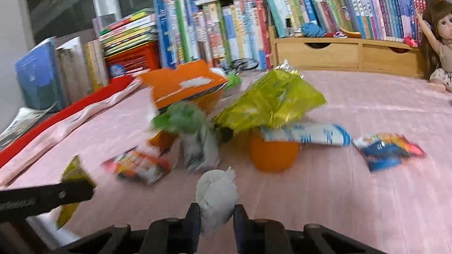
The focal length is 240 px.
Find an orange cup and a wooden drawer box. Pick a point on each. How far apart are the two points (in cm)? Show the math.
Orange cup: pixel (273, 153), depth ≈ 22.4 cm
Wooden drawer box: pixel (343, 54), depth ≈ 54.2 cm
Gap in the image plane ≈ 39.7 cm
Depth gap = 54.2 − 22.4 = 31.8 cm
Distance = √(gap in the image plane² + depth gap²) = √(39.7² + 31.8²) = 50.9 cm
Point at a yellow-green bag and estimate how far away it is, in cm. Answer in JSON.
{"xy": [270, 101], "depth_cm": 22.8}
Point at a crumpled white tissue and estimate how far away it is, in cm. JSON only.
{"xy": [217, 194], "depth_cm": 11.6}
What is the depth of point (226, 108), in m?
0.226
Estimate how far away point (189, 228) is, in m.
0.091
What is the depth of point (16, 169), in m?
0.344
